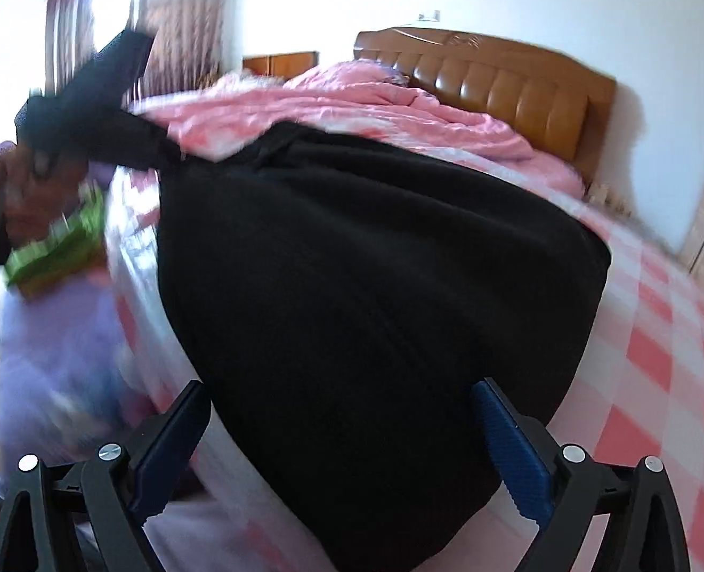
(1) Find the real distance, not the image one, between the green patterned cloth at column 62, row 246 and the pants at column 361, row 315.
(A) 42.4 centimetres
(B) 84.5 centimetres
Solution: (A)
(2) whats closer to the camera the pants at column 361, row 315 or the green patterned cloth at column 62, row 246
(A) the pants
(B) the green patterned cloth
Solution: (A)
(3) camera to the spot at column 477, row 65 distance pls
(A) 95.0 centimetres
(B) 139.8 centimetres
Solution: (B)
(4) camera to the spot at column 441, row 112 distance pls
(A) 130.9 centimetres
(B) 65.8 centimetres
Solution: (A)
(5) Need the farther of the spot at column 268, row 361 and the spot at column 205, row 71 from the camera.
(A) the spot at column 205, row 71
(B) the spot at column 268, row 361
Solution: (A)
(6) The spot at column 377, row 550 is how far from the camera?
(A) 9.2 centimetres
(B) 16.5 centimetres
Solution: (A)
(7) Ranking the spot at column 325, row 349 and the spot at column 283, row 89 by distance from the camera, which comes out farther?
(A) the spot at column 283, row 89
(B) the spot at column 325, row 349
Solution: (A)
